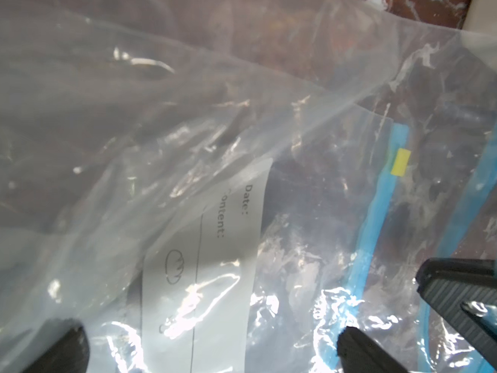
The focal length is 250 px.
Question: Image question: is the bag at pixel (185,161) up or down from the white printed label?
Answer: Up.

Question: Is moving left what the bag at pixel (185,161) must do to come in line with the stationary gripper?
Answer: No.

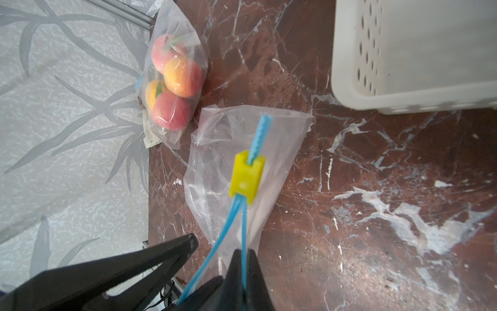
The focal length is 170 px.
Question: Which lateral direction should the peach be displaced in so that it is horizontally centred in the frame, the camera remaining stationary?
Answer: Right.

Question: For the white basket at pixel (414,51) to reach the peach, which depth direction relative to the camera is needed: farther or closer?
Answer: Farther.

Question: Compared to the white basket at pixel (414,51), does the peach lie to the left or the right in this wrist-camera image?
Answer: Left.

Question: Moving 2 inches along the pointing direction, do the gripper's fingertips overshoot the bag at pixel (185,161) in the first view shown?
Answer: Yes.

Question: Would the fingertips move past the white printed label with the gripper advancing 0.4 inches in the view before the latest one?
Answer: No.

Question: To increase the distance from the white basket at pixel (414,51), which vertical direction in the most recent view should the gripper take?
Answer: Down.

